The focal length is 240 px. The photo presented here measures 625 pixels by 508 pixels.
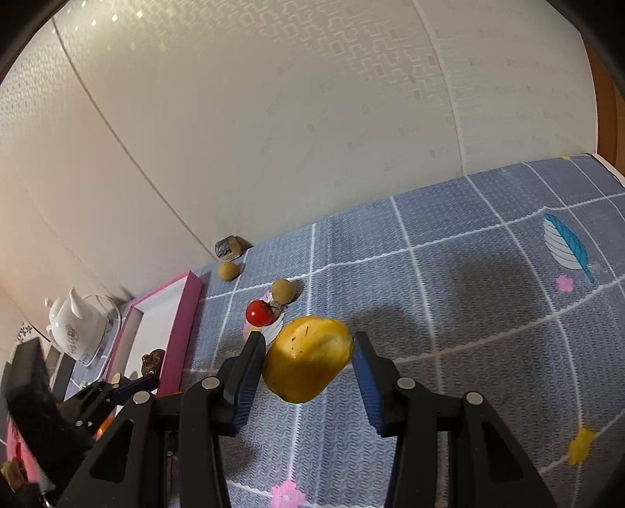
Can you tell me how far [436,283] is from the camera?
0.579 ft

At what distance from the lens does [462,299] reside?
15.6 cm

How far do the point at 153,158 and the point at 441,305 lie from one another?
14.45 inches

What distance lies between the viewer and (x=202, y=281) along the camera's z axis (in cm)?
34.6

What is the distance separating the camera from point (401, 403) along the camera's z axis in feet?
0.225

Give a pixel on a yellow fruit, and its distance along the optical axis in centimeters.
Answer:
(309, 360), 9.8 centimeters

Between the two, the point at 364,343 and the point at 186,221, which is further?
the point at 186,221

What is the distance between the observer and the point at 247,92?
0.196 metres

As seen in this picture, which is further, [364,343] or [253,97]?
[253,97]

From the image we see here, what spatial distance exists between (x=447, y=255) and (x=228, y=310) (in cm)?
24.2

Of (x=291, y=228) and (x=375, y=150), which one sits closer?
(x=375, y=150)

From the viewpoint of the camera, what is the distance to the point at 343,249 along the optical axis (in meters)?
0.251

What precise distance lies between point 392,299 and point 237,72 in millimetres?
271

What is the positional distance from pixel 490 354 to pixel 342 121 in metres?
0.252

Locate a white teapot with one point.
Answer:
(76,332)

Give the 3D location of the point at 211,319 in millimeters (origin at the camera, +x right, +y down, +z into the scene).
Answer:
(-119, 58, 277)

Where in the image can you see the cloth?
[488, 313]

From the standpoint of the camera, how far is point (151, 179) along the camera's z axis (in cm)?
27.1

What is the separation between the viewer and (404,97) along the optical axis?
0.189 m

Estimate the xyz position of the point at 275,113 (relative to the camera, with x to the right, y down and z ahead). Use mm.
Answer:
(-34, -170, 215)
